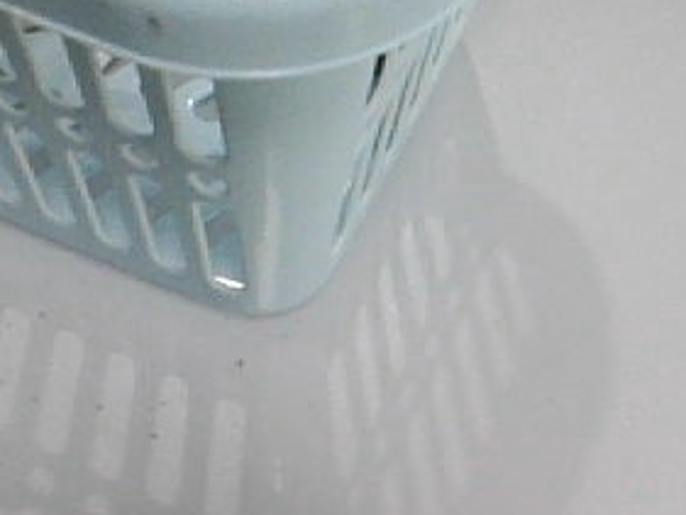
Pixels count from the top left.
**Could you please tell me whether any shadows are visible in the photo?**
Yes, there are shadows.

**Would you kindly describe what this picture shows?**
A pale blue-green plastic basket with slotted sides sits on a light surface, casting a patterned shadow around it.

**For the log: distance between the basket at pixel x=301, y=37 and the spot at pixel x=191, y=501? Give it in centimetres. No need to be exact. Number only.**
19

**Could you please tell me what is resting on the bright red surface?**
The surface is actually a pale greyish white rather than bright red, and a slotted plastic basket rests on it.

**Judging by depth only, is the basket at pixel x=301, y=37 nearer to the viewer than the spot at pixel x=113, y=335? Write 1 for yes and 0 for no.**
1

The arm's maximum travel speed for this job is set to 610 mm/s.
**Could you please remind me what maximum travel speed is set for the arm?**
610 mm/s

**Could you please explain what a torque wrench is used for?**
A torque wrench is used to tighten bolts or nuts to a specific torque.

